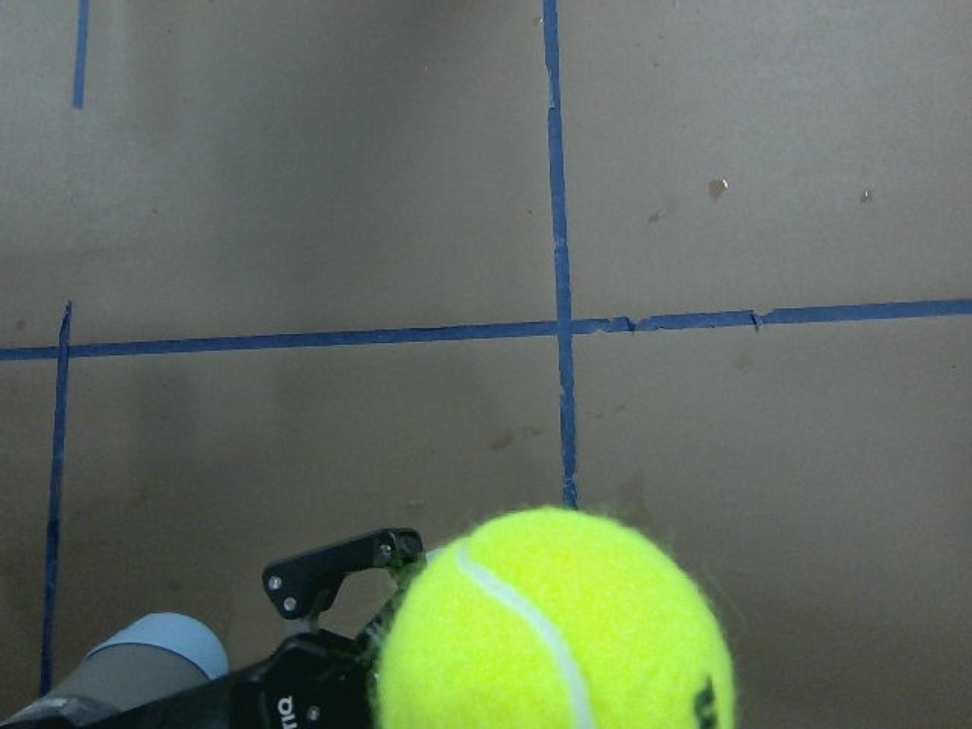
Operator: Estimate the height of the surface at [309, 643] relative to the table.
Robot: 21 cm
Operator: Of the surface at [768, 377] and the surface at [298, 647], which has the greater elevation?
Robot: The surface at [298, 647]
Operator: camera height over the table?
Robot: 49 cm
